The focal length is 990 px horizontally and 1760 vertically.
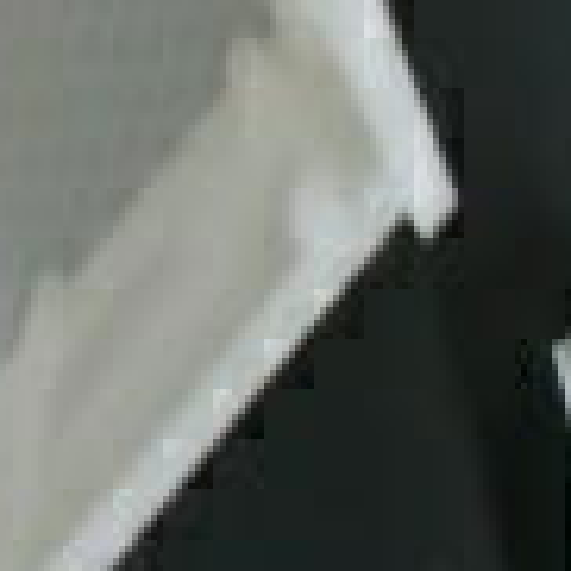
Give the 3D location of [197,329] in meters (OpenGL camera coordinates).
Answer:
(-0.011, -0.003, -0.120)

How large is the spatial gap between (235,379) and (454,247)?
4.31 inches

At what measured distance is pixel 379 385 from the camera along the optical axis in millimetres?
209

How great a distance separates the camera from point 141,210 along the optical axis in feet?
0.62

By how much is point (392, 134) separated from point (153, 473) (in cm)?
3.2

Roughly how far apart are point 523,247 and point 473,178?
0.045 ft

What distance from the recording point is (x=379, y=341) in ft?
0.68

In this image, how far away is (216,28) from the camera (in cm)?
19.3

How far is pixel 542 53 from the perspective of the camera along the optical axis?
0.20 meters

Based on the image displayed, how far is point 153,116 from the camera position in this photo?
0.19 m

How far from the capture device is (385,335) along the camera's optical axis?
207 mm

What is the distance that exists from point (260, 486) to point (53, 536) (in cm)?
9.8

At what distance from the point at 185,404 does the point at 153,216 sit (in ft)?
0.26

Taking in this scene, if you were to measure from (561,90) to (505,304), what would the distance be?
27mm

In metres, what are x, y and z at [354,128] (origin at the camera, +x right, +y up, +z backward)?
(0.008, 0.010, -0.115)

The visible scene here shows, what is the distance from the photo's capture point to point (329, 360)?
20.6cm

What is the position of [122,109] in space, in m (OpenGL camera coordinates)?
(-0.032, 0.019, -0.192)

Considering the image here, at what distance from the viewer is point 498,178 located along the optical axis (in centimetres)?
20.7
